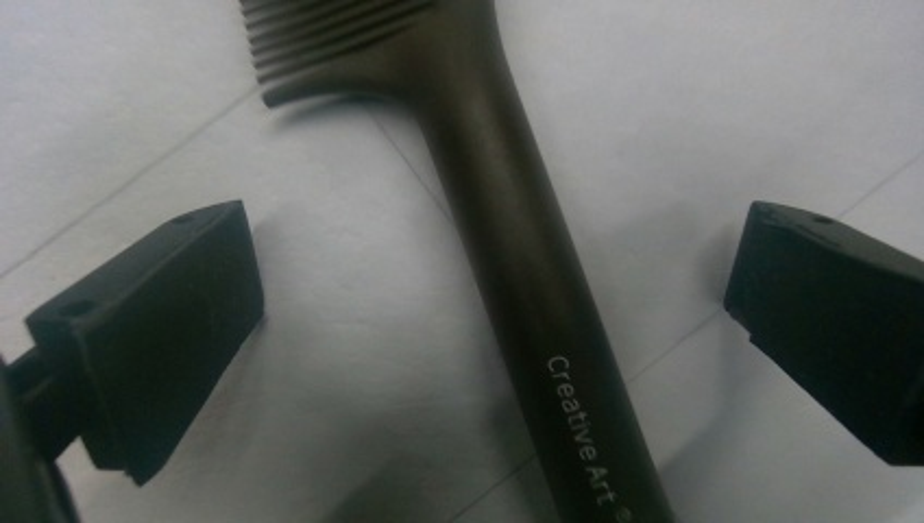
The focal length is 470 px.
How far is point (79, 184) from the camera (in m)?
0.094
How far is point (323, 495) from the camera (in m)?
0.096
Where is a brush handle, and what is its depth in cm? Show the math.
Position in the image: (569, 386)
Opposite edges: (487, 308), (583, 273)
Apparent size = sqrt((583 - 487)^2 + (308 - 273)^2) = 102 px
Physical size ≈ 1.8 cm
Depth = focal length * physical size / apparent size = 470 * 1.8 / 102 = 8.3 cm
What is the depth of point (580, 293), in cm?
8.4
